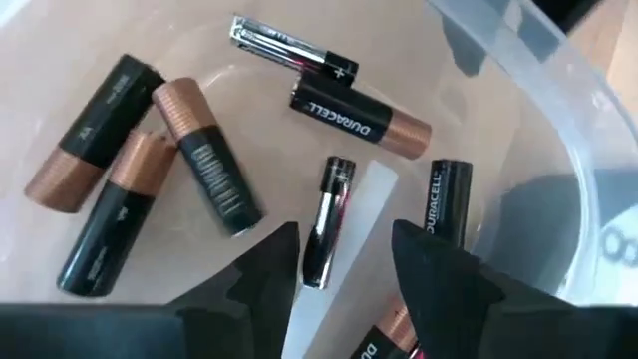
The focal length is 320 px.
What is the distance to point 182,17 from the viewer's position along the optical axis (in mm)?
119

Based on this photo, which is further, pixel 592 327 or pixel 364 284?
pixel 364 284

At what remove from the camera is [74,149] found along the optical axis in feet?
0.309

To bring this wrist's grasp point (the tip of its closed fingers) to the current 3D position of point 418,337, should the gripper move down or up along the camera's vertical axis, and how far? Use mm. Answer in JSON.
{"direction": "down", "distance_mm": 23}

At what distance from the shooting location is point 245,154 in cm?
12.0

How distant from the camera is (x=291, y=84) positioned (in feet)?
0.413

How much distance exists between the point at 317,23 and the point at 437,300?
11.0 cm

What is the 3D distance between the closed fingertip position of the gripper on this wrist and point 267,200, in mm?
33

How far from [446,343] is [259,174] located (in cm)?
8.0

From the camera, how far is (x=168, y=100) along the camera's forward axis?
0.327 feet

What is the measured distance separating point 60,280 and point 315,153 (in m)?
0.089

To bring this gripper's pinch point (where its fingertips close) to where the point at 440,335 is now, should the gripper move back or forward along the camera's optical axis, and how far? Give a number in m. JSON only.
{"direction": "back", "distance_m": 0.035}

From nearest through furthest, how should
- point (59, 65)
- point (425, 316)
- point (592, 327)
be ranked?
point (592, 327) → point (425, 316) → point (59, 65)

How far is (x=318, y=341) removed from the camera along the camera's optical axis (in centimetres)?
12.1

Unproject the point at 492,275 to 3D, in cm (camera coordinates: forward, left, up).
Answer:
(6.7, -3.7, -2.0)

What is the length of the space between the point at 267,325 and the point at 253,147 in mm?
71

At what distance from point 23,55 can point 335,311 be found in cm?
13.8

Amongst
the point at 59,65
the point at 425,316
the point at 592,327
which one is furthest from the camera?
the point at 59,65

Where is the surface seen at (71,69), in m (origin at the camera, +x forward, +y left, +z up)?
(0.108, 0.083, 0.038)

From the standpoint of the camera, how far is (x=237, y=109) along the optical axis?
121 mm

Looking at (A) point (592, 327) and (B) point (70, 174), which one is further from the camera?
(B) point (70, 174)

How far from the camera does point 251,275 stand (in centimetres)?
6.6

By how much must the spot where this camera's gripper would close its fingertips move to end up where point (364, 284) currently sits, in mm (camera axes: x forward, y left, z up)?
(18, -8, -22)

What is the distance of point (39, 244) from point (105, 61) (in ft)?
0.209

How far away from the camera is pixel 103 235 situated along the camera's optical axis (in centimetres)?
9.1

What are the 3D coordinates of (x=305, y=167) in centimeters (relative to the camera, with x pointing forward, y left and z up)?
(12.5, 0.4, 0.5)

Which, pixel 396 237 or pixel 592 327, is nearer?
pixel 592 327
